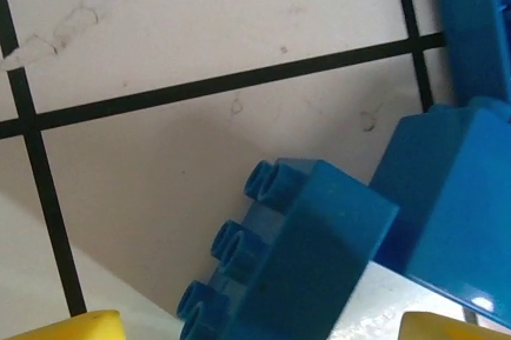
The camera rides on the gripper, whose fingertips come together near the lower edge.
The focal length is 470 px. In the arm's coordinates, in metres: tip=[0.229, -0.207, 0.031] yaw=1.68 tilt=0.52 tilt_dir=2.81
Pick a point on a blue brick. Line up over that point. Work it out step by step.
Blue brick: at (285, 285)
Spot straight below the gripper: (260, 333)
Error right in the image ≈ 0.003 m
Error up in the image ≈ 0.011 m
Image right, in the arm's axes = (cos(yaw), sin(yaw)) = (cos(1.68), sin(1.68)) = (-0.109, 0.994)
Image up, in the arm's axes = (-sin(yaw), cos(yaw)) = (-0.994, -0.109)
Move = error right × image right + error up × image up = 0.003 × (-0.109, 0.994) + 0.011 × (-0.994, -0.109) = (-0.011, 0.002) m
Goal = tip + move = (0.229, -0.207) + (-0.011, 0.002) = (0.218, -0.205) m
Length of the move = √((-0.011)² + 0.002²) = 0.011 m
Lined up to begin with (within 0.02 m)? 0.011 < 0.02, so yes
